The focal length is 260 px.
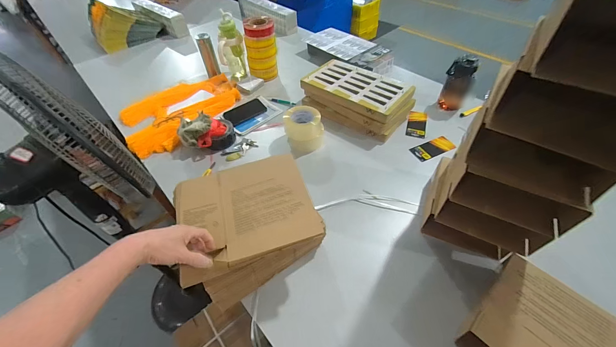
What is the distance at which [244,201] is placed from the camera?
0.583 metres

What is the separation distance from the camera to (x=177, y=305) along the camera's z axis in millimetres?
1314

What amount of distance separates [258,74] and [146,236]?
94.8 cm

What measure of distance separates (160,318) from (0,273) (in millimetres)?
1024

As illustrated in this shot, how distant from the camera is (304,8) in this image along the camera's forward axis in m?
2.234

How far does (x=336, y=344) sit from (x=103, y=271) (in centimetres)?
44.2

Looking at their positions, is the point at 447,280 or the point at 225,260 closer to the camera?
the point at 225,260

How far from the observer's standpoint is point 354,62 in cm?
116.4

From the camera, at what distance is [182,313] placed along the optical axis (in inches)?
51.20

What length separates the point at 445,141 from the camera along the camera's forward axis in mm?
899

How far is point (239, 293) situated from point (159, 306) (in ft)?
3.369

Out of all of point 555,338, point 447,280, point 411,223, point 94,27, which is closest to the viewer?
point 555,338

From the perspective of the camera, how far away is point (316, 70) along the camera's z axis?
1.043 m

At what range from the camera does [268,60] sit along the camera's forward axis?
3.792 ft

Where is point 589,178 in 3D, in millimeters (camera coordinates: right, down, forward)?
(441, 8, 407)

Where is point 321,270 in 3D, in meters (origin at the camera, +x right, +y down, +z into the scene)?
(0.034, 0.236, 0.632)

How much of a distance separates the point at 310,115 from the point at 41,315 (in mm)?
764

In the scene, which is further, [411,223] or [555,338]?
[411,223]

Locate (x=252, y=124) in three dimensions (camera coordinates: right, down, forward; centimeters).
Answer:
(-21.4, -18.7, 99.9)

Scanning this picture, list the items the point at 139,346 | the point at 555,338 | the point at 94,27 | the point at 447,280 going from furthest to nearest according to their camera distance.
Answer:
the point at 94,27 → the point at 139,346 → the point at 447,280 → the point at 555,338

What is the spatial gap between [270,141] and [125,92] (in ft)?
3.617

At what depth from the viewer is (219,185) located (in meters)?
0.620

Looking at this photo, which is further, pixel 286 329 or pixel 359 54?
pixel 359 54
